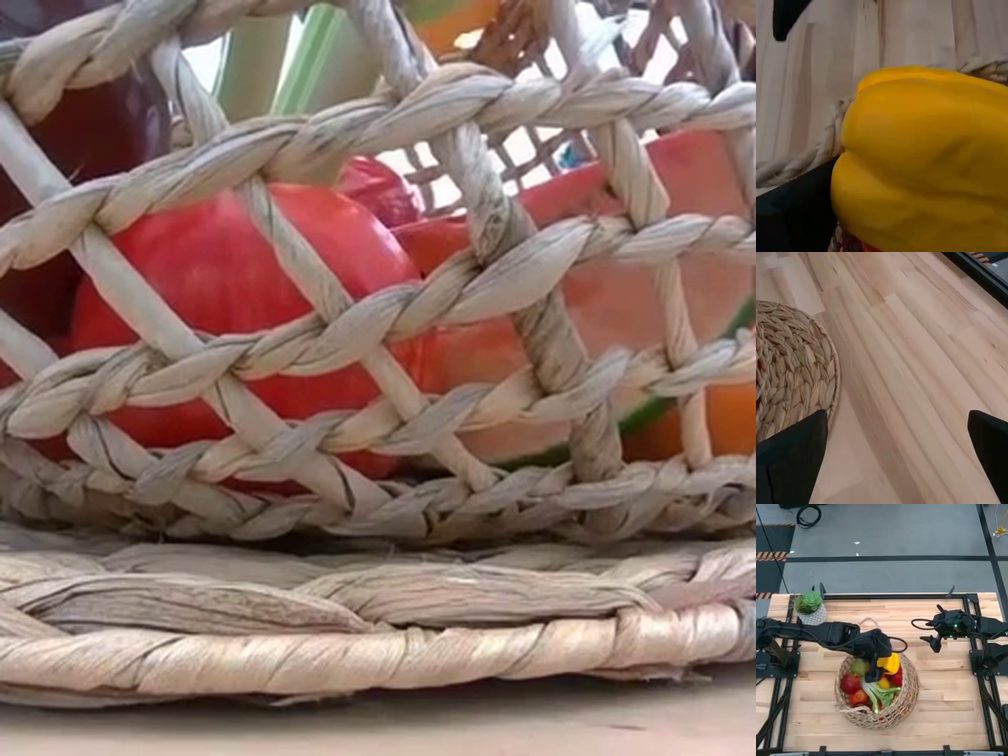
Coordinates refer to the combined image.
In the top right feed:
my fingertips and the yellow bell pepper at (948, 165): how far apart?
5 cm

